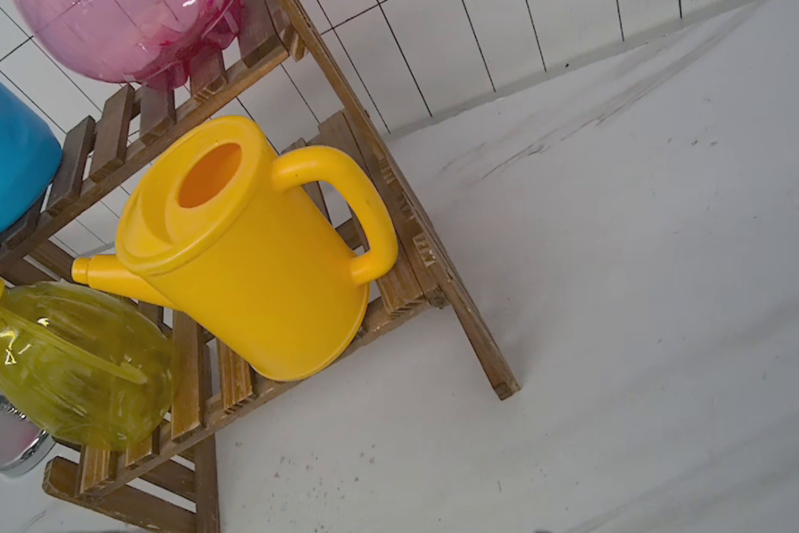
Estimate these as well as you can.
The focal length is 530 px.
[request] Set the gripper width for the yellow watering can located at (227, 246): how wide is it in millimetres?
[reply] 95 millimeters
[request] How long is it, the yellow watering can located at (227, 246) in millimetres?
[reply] 138 millimeters
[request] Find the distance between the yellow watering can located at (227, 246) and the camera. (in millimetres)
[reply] 245 millimeters
